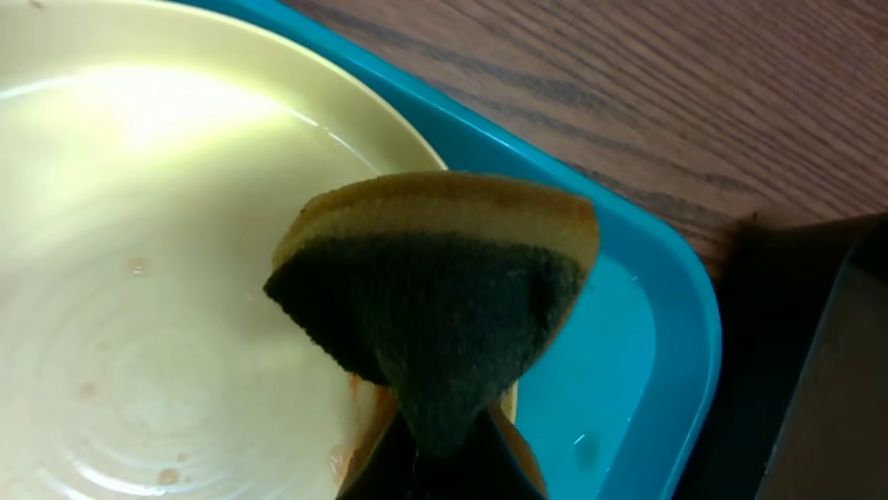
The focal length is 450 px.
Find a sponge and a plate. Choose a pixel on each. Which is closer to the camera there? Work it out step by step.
Sponge: pixel (437, 300), depth: about 6.9 cm
Plate: pixel (153, 278), depth: about 11.7 cm
Depths: 6.9 < 11.7
Closer to the camera: sponge
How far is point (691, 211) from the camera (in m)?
0.16
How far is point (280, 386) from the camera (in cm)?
12.6
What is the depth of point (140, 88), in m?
0.11
